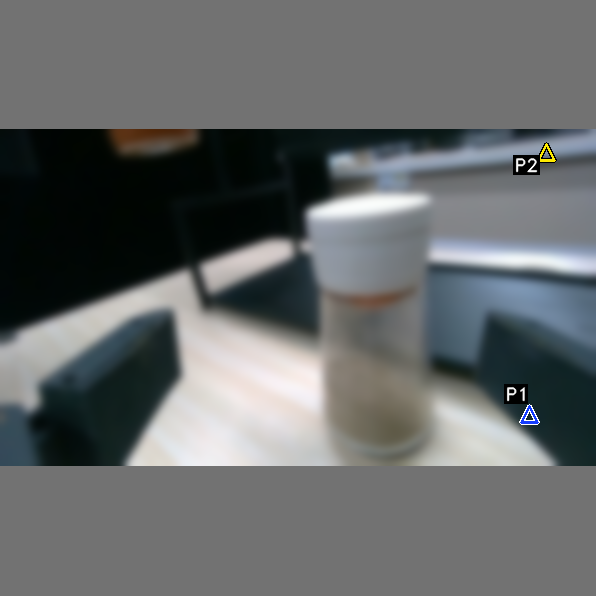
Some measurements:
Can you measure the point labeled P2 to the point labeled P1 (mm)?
1544 mm
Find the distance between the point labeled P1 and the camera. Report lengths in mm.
73 mm
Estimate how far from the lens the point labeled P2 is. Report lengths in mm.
1175 mm
